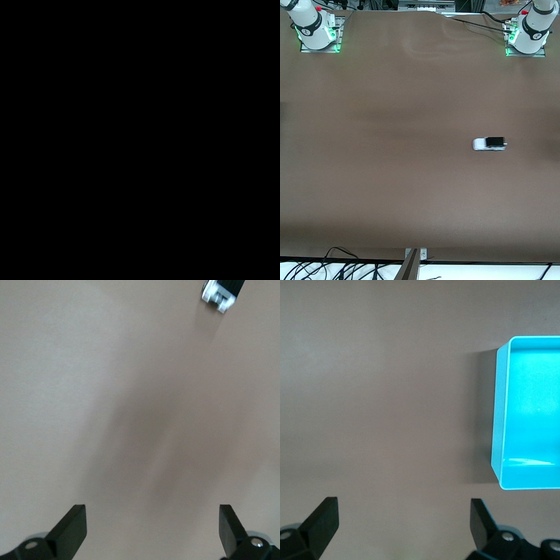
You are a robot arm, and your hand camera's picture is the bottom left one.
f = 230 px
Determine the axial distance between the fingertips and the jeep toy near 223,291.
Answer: 23 cm
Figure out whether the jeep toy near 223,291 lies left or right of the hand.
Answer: Right
